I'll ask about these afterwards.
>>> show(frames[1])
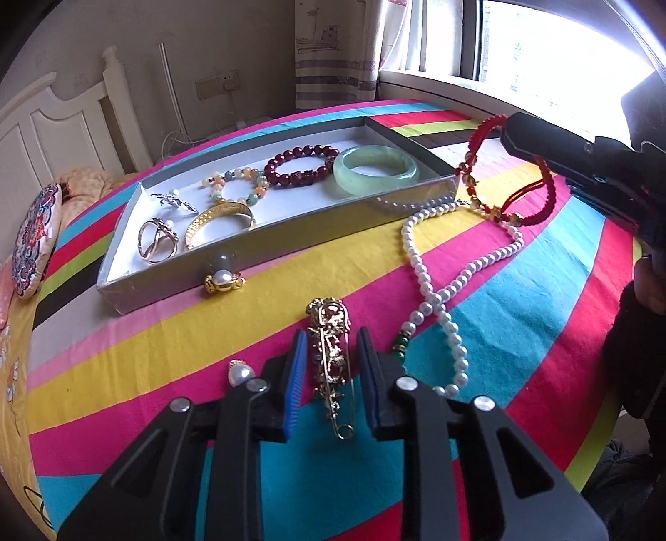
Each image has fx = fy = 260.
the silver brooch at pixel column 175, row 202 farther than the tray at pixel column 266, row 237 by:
46 mm.
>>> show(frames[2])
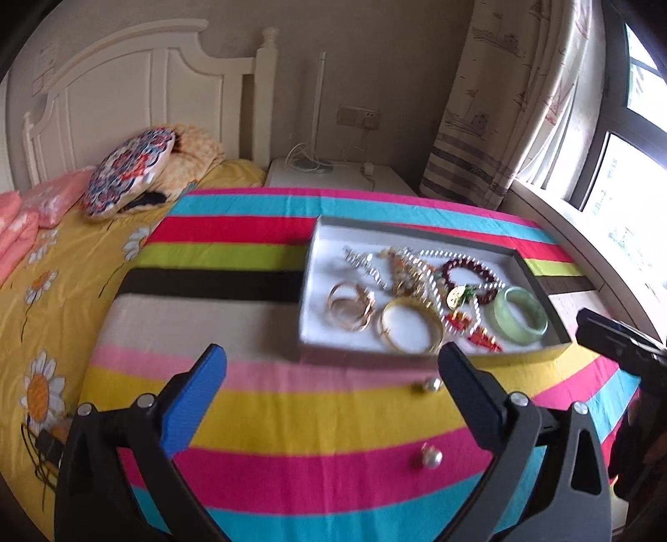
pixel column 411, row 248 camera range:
309 mm.
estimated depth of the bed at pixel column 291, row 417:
154 mm.
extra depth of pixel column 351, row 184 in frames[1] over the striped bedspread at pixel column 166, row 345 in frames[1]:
69 mm.
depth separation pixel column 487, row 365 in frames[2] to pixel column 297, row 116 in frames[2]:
681 mm.
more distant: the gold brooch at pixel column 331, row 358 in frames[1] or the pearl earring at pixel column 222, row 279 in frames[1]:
The pearl earring.
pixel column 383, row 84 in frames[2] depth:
810 mm.
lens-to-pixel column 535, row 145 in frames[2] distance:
491 mm.
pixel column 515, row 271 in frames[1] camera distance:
154 mm.
